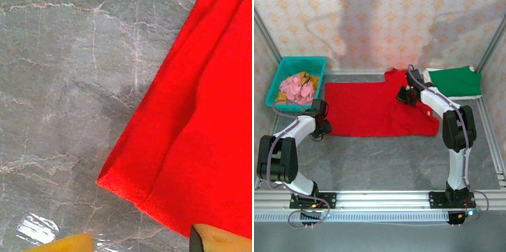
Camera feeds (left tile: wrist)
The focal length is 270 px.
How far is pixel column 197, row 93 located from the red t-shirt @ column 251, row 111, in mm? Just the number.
26
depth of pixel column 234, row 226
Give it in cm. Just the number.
12.4
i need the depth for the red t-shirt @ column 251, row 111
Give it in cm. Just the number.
12.0
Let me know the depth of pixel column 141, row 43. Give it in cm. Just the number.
12.1
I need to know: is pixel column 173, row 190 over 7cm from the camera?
yes
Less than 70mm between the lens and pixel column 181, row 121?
no
